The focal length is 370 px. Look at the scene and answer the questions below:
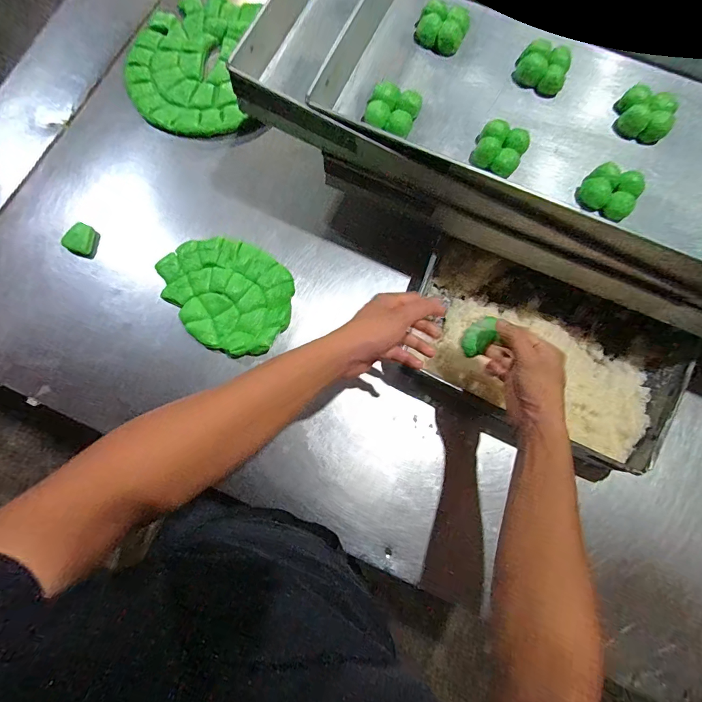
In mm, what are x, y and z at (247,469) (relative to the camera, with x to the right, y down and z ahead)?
(-143, 164, 509)

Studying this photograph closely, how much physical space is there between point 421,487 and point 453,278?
12.58 inches

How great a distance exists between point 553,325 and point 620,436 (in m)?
0.18

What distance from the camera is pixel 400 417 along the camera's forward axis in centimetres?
54.5

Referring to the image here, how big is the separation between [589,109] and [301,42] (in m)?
0.42

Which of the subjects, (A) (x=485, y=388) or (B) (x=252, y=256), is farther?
(B) (x=252, y=256)

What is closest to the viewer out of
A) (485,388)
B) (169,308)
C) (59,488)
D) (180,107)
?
(59,488)

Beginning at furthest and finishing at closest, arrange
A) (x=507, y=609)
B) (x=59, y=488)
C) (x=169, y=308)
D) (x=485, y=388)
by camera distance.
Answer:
1. (x=169, y=308)
2. (x=485, y=388)
3. (x=507, y=609)
4. (x=59, y=488)

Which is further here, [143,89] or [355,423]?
[143,89]

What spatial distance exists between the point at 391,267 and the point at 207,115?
40.9cm

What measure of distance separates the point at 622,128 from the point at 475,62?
225 mm

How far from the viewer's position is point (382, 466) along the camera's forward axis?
1.749ft

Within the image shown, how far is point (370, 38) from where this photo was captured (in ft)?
1.75

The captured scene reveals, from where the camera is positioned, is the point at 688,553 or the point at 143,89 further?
the point at 143,89

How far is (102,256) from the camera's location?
585 mm

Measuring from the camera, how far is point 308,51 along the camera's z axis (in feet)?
1.71

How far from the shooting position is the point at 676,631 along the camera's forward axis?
478mm

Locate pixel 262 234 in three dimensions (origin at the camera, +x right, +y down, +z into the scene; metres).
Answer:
(-0.145, -0.191, 0.602)

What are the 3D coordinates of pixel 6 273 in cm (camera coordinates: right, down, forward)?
(-54.4, -12.3, 58.1)

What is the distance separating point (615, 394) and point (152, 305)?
28.06 inches

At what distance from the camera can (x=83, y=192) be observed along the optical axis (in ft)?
2.01

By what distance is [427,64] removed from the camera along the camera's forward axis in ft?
1.73

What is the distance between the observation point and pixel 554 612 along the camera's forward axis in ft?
1.05
